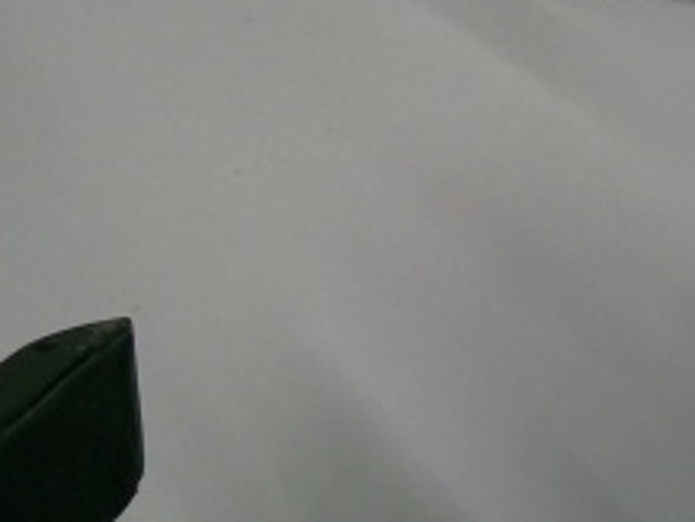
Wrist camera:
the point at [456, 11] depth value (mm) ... 225
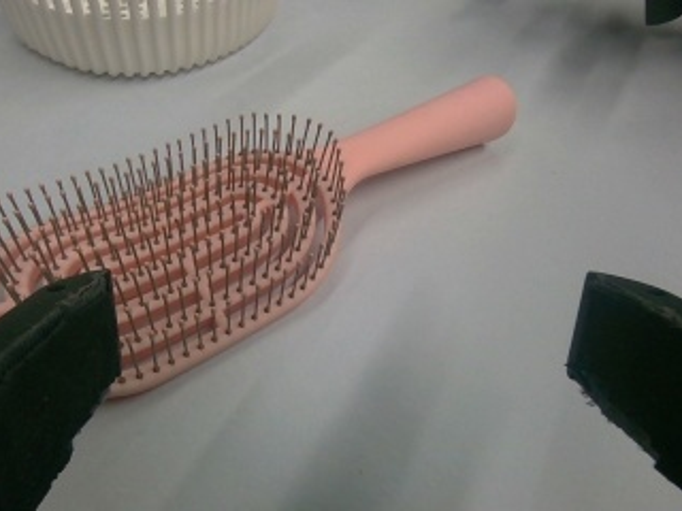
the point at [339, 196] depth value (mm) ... 172
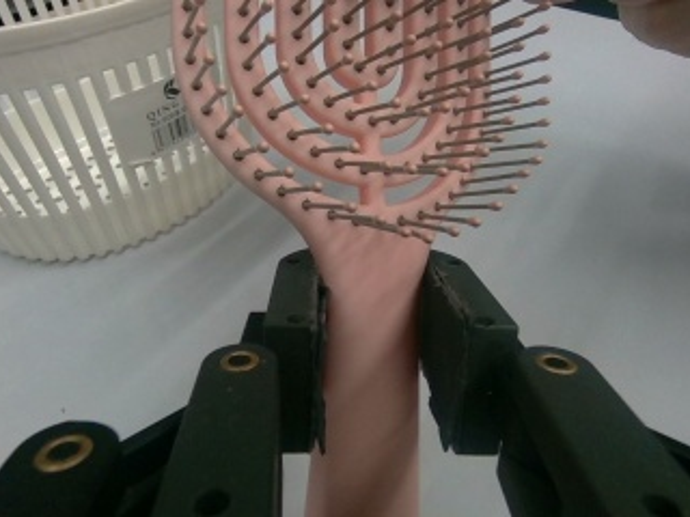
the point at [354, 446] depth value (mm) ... 88
